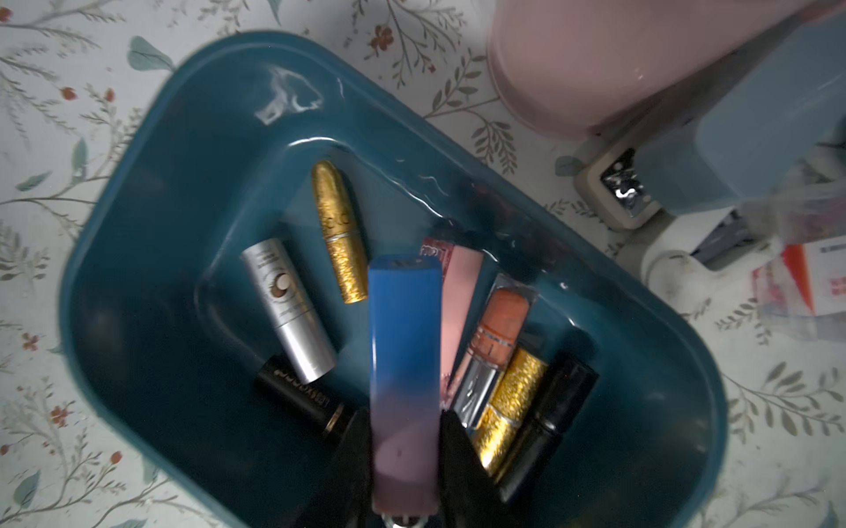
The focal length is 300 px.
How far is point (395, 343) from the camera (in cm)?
7.8
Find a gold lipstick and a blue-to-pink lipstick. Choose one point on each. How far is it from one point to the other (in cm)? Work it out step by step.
Gold lipstick: at (340, 234), depth ≈ 15.7 cm
Blue-to-pink lipstick: at (406, 348), depth ≈ 7.8 cm
Gap in the image plane ≈ 5.0 cm
Depth gap = 15.7 − 7.8 = 7.9 cm
Total distance = √(gap in the image plane² + depth gap²) = √(5.0² + 7.9²) = 9.3 cm
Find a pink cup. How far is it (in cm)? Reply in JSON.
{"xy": [595, 60], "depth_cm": 10.5}
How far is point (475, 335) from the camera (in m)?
0.16
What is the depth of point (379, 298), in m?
0.08
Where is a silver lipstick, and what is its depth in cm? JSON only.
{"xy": [289, 311], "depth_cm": 15.8}
